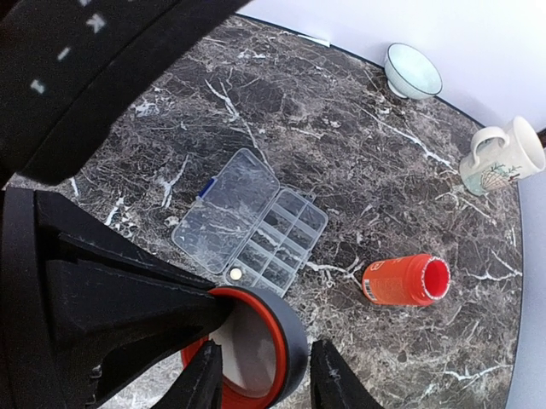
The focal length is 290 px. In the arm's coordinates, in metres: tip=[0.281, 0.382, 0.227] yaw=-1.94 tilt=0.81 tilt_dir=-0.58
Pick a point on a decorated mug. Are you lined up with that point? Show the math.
Decorated mug: pixel (499, 157)
Spot straight below the gripper: (265, 353)
Gap right in the image: about 0.380 m
Gap up in the image: about 0.195 m
Image right, in the arm's axes = (cos(yaw), sin(yaw)) = (cos(-1.94), sin(-1.94)) = (-0.361, -0.933)
Image up, in the arm's axes = (-sin(yaw), cos(yaw)) = (0.933, -0.361)
Move = gap right * image right + gap up * image up = 0.380 * (-0.361, -0.933) + 0.195 * (0.933, -0.361) = (0.045, -0.425) m
New position = tip + move = (0.281, 0.382) + (0.045, -0.425) = (0.326, -0.043) m
Length of the move = sqrt(0.045^2 + (-0.425)^2) = 0.427 m
Lined up (within 0.02 m)? 0.427 >= 0.02, so no
